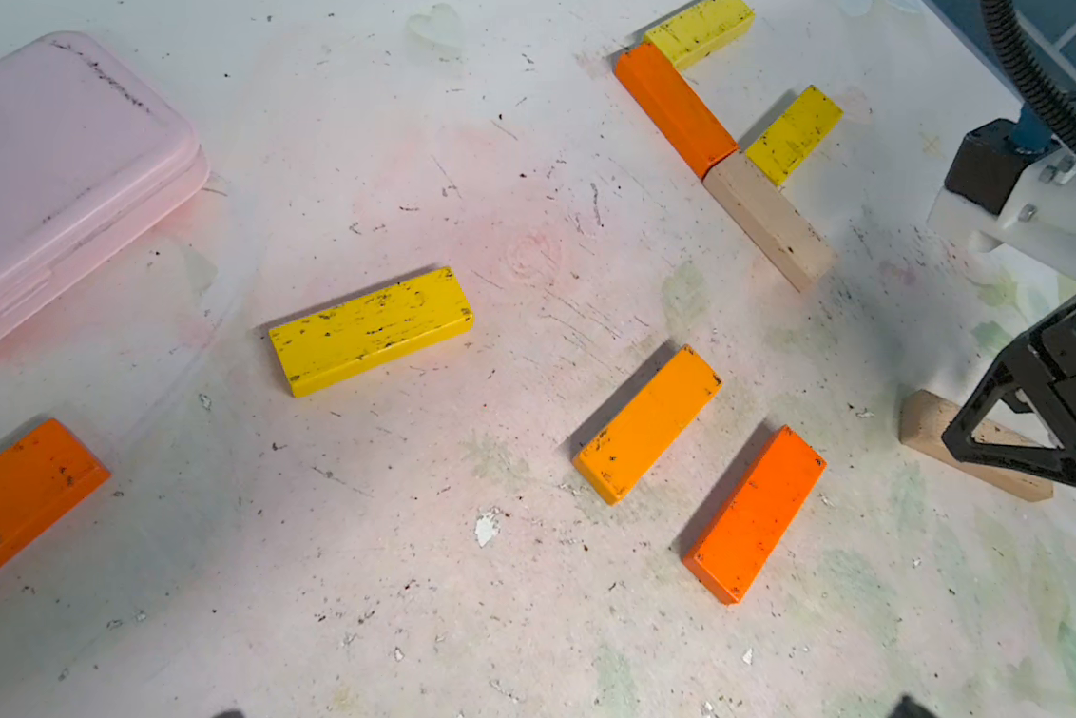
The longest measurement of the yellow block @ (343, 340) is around 9 centimetres.
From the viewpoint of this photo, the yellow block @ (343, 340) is 29 centimetres away.
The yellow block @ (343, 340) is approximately 3 centimetres in width.
